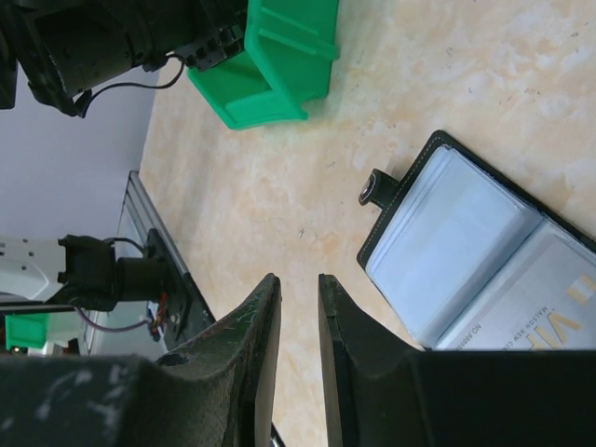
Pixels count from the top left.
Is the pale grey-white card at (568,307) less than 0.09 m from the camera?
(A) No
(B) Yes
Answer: (A)
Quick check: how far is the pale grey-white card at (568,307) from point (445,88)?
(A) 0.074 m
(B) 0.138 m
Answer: (B)
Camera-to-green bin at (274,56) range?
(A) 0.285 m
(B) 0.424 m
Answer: (A)
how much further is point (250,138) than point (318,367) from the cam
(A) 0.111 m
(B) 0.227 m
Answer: (A)
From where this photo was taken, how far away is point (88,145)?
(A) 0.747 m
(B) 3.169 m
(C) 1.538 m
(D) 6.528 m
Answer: (A)
